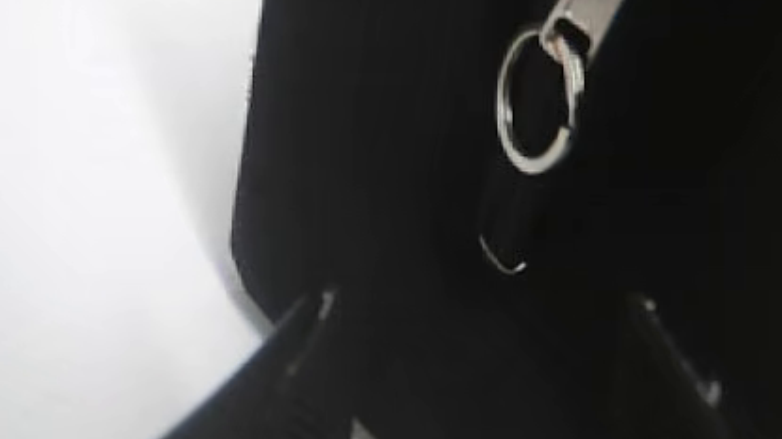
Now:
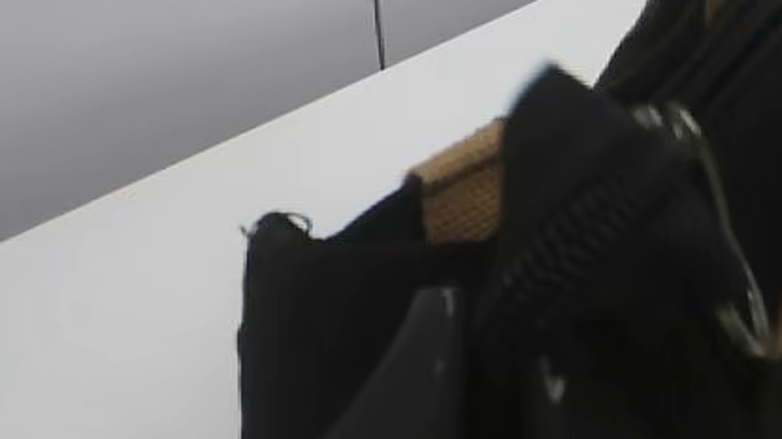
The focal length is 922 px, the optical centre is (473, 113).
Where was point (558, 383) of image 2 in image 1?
on the gripper
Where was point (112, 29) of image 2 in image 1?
out of view
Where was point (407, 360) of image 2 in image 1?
on the gripper
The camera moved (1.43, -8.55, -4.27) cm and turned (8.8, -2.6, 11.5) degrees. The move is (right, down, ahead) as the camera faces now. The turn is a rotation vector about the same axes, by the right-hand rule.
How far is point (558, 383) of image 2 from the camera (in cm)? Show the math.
Match in image 1: it moves with the camera, so can't triangulate
Depth ≈ 9.2 cm
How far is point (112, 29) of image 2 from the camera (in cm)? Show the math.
Match in image 1: out of view, so can't triangulate
Depth ≈ 58.3 cm
